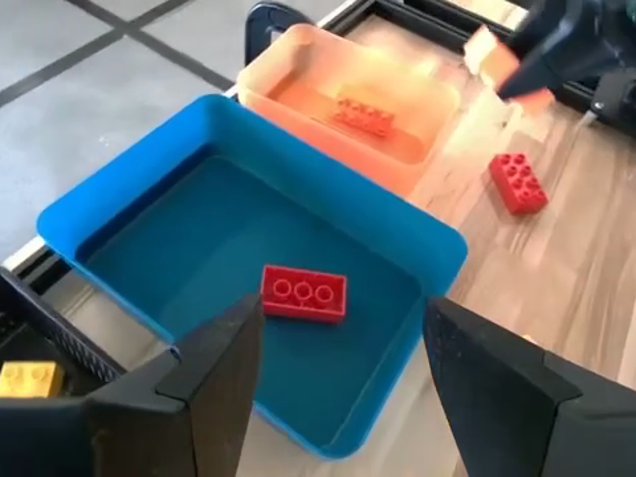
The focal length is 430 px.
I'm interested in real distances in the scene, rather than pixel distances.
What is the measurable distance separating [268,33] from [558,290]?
1.429 ft

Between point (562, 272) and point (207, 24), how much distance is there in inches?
86.30

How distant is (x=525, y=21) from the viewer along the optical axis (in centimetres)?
30.9

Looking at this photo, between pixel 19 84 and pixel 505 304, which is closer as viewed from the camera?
pixel 505 304

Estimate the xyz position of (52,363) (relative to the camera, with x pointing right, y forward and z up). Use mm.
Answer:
(-175, 277, -82)

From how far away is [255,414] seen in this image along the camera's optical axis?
0.975 feet

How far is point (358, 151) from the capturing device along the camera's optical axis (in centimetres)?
36.8

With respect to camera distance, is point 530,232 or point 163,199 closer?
point 163,199

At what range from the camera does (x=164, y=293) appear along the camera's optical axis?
33.4cm

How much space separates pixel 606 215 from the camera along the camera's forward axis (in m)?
0.448

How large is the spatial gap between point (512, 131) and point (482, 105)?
0.163ft

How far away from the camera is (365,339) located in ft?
1.108

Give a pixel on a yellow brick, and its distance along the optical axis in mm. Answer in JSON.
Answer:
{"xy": [28, 379], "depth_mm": 269}

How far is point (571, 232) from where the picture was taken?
0.429 m

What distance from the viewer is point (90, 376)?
29.2 cm

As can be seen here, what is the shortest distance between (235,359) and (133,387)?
0.021 m

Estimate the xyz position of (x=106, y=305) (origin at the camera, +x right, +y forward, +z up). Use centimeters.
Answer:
(-16.2, 32.4, -5.1)

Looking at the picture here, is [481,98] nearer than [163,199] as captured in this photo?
No
